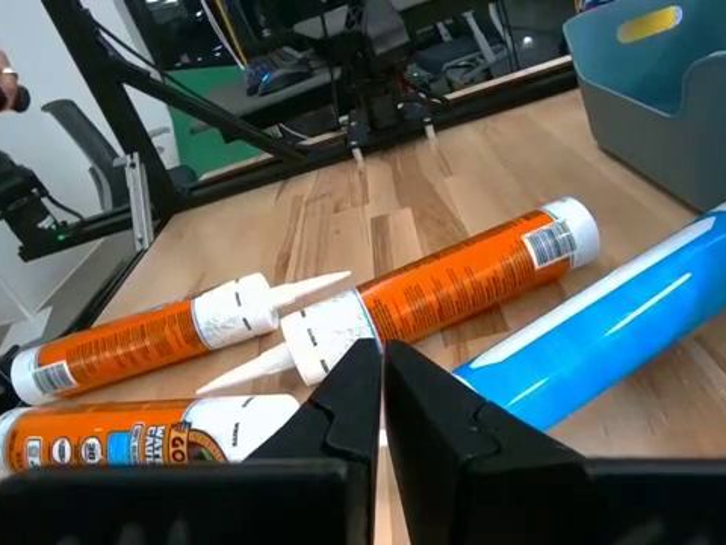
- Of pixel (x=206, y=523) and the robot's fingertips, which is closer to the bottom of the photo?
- pixel (x=206, y=523)
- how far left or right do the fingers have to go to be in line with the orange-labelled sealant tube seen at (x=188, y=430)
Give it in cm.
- 9.5 cm to the left
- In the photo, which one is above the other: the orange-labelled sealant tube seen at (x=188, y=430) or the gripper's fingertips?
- the gripper's fingertips
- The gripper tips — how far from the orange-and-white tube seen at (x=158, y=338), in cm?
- 32.9 cm
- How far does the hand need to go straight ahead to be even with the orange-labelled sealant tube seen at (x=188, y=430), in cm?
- 13.0 cm
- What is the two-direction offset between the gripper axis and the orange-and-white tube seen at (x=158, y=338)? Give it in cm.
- 15.7 cm to the left, 13.2 cm down
